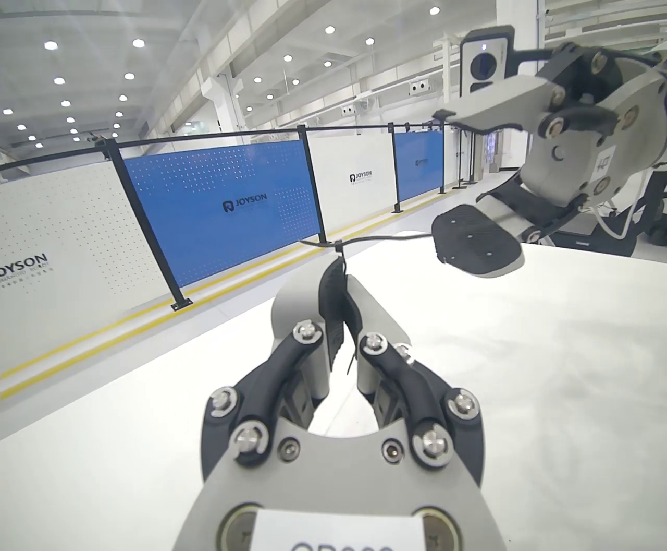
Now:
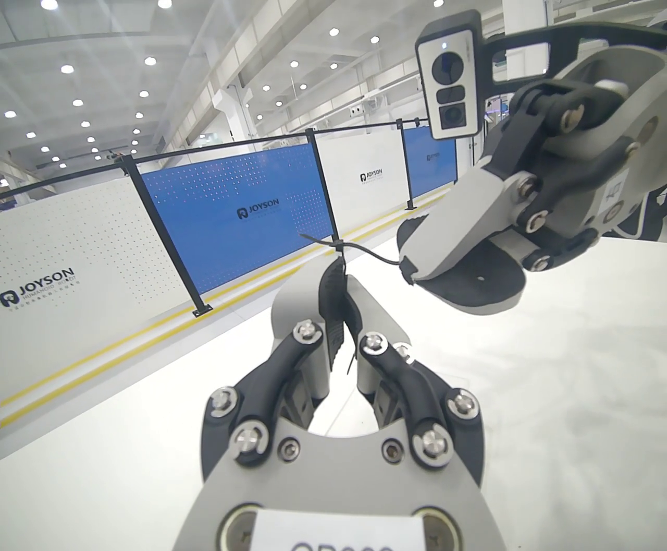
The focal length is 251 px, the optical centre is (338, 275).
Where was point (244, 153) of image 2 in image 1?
[232, 145]
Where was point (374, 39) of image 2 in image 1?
[369, 41]
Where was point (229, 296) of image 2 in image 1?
[210, 291]
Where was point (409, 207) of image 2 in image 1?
[396, 211]
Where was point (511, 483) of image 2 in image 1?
[503, 474]
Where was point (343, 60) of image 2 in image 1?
[337, 59]
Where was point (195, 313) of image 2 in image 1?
[173, 306]
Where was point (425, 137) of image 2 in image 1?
[415, 142]
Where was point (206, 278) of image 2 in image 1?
[187, 271]
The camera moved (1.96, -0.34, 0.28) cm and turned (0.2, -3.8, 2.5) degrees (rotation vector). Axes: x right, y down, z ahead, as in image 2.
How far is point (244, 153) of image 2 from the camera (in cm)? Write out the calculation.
Match in image 1: (232, 145)
Lens distortion: small
Corrected for the turn = (232, 145) rotated by (-0.2, 3.8, -2.5) degrees = (246, 154)
Parallax in x = 246 - 244 = 2 px, too small to triangulate
Estimated depth: about 207.3 cm
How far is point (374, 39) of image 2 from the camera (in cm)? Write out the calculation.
Match in image 1: (369, 41)
Lens distortion: too large to triangulate
Estimated depth: about 455.7 cm
